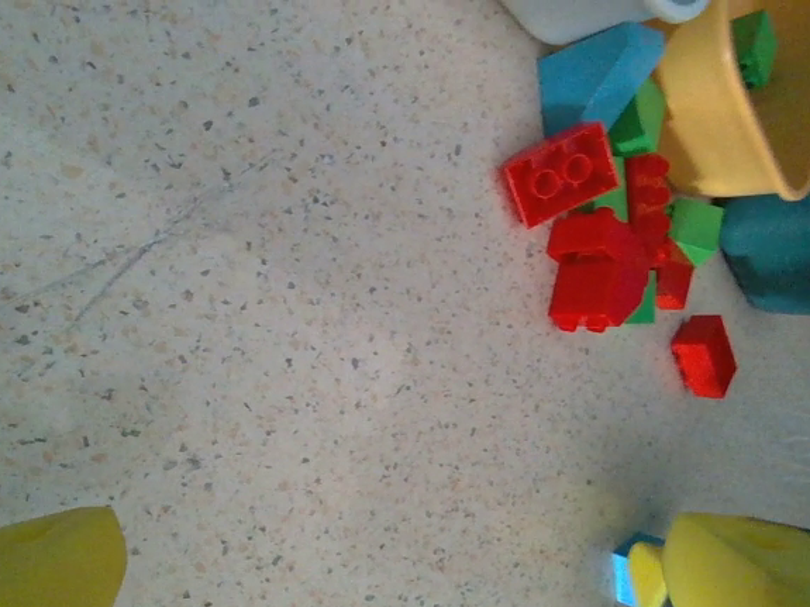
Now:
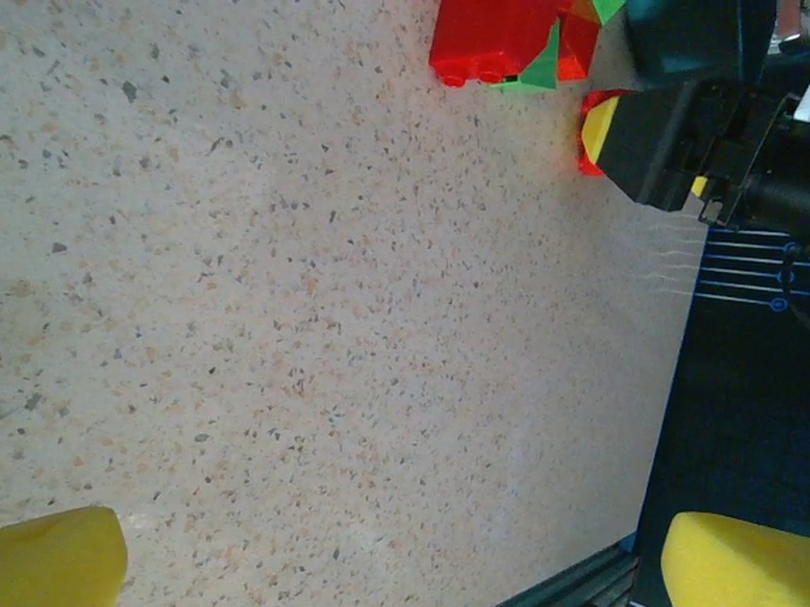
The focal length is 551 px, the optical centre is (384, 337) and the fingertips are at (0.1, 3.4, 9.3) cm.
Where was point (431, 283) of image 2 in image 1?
[548, 481]
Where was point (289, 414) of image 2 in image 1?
[431, 585]
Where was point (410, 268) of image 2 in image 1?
[531, 469]
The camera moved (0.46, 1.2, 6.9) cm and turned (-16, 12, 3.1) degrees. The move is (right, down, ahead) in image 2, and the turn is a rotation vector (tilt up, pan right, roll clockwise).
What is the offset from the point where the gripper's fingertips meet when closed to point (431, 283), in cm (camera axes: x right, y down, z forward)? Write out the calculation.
In image 1: (548, 481)
Lens distortion: small
Corrected for the turn = (548, 481) rotated by (16, -12, -3.1) degrees = (427, 316)
Parallax in y = 316 − 283 = 33 px
Pixels from centre = 316 − 337 = -21 px
Depth = (focal length × move down − pixels from centre × move ahead) ÷ parallax = (551 × 1.2 − (-21) × 6.9) ÷ 33 = (661.2 − (-144.9)) ÷ 33 = 806.1 ÷ 33 = 24.4 cm
Right of the camera = (x − centre x) × depth ÷ focal length = (431 − 384) × 24.4 ÷ 551 = 2.1 cm
Down from the camera = (y − centre y) × depth ÷ focal length = (283 − 337) × 24.4 ÷ 551 = -2.4 cm
Offset = (right, down, depth) − fingertips = (2.1, -2.4, 24.4) − (0.1, 3.4, 9.3) = (2.0, -5.8, 15.1) cm
Would the fingertips close on that exact spot? no
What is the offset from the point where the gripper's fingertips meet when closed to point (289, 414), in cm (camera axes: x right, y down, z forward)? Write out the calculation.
In image 1: (431, 585)
Lens distortion: small
Corrected for the turn = (431, 585) rotated by (16, -12, -3.1) degrees = (324, 417)
Parallax in x = 324 − 289 = 35 px
Pixels from centre = 324 − 384 = -60 px
Depth = (focal length × move right − pixels from centre × move ahead) ÷ parallax = (551 × 0.46 − (-60) × 6.9) ÷ 35 = (253.46 − (-414)) ÷ 35 = 667.46 ÷ 35 = 19.1 cm
Right of the camera = (x − centre x) × depth ÷ focal length = (289 − 384) × 19.1 ÷ 551 = -3.3 cm
Down from the camera = (y − centre y) × depth ÷ focal length = (414 − 337) × 19.1 ÷ 551 = 2.7 cm
Offset = (right, down, depth) − fingertips = (-3.3, 2.7, 19.1) − (0.1, 3.4, 9.3) = (-3.4, -0.7, 9.8) cm
Would the fingertips close on that exact spot? no
